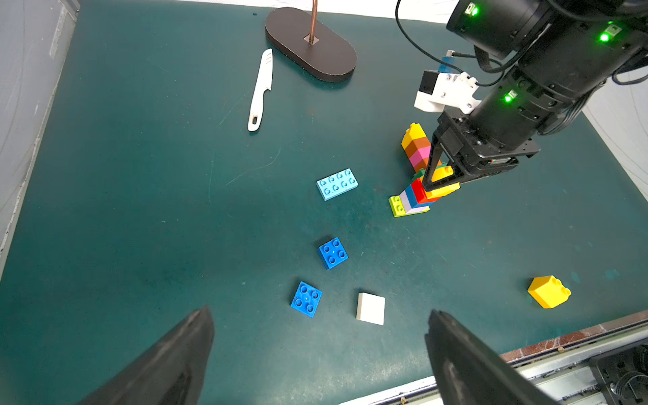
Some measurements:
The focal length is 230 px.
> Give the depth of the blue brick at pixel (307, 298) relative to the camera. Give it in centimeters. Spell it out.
thirty centimetres
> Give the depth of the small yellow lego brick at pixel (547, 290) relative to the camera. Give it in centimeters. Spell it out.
thirty-four centimetres
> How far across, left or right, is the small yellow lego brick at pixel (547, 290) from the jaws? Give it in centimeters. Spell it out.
right: thirty-four centimetres
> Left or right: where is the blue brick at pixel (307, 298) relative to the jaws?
left
